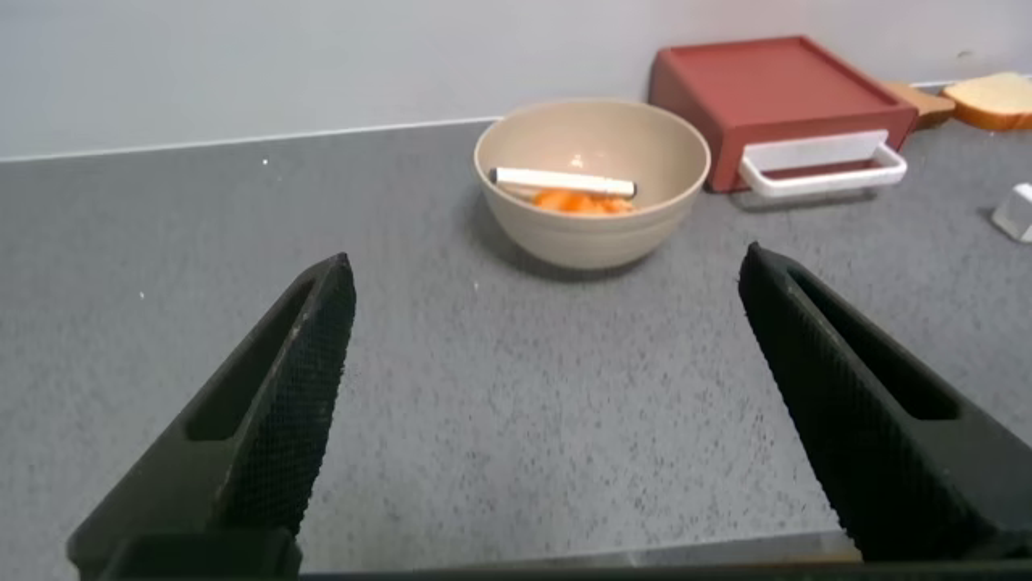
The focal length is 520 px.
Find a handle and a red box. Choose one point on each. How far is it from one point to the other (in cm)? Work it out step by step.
Handle: at (811, 152), depth ≈ 51.3 cm
Red box: at (768, 89), depth ≈ 54.3 cm
Difference across the image ≈ 7.9 cm
Depth difference = 54.3 − 51.3 = 3.0 cm
Distance = √(difference across the image² + depth difference²) = √(7.9² + 3.0²) = 8.5 cm
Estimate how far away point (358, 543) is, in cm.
31.9
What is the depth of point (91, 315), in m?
0.45
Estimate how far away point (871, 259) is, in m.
0.46
